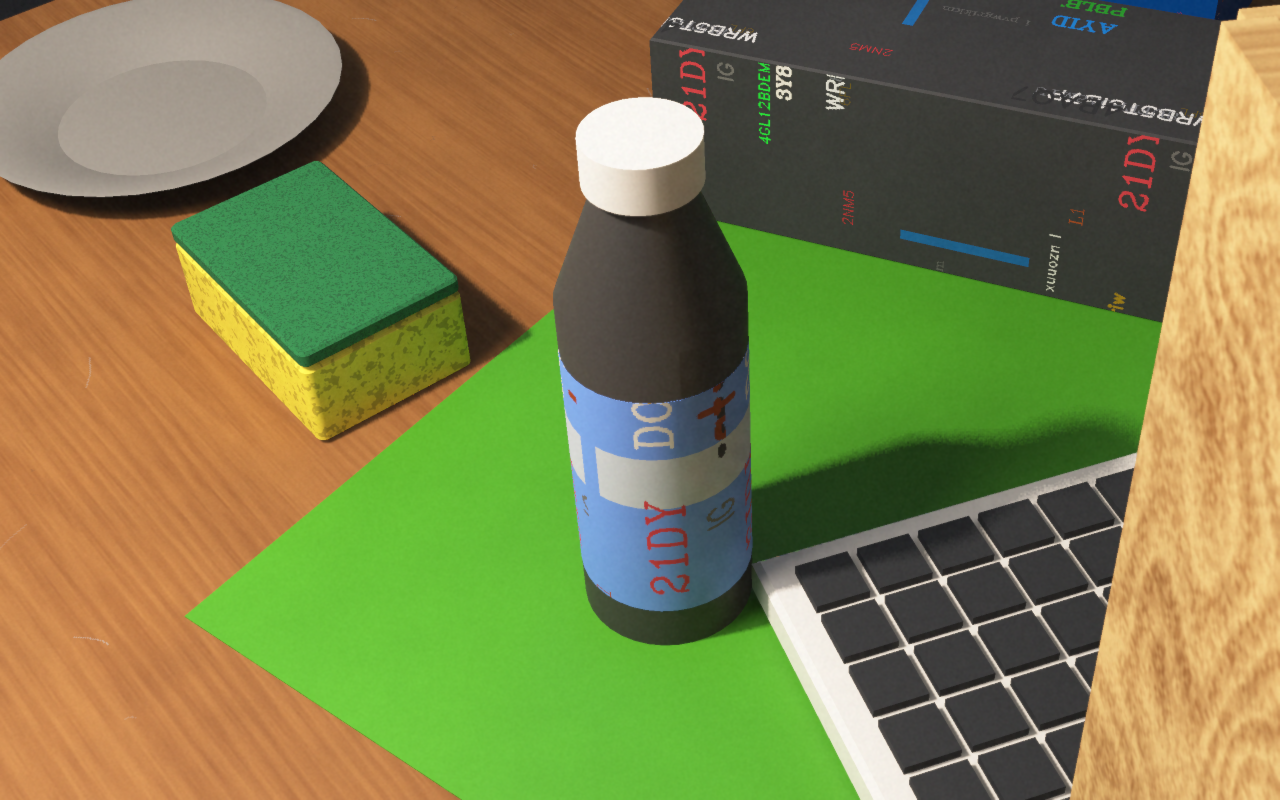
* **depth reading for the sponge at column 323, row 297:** 55.5 cm
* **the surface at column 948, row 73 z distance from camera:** 56.9 cm
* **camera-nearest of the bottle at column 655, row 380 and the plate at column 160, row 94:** the bottle
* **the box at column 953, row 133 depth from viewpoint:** 56.7 cm
